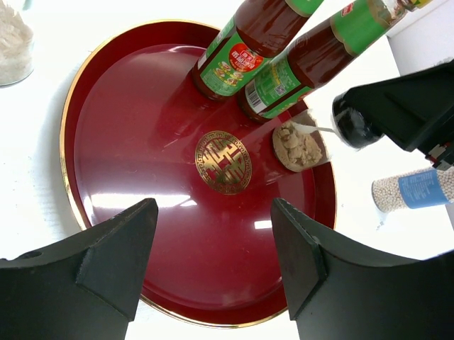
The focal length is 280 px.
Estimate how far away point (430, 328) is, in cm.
4.0
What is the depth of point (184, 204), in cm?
25.0
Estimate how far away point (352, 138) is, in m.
0.262
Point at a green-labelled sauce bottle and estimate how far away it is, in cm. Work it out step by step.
Pixel: (323, 51)
Endpoints: (314, 27), (345, 66)
Apparent size = √((345 − 314)² + (66 − 27)²) = 50 px
Real size ≈ 4.3 cm
Depth = focal length × real size ÷ apparent size = 280 × 4.3 ÷ 50 = 24.1 cm
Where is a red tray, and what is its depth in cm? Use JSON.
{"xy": [136, 120], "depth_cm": 24.8}
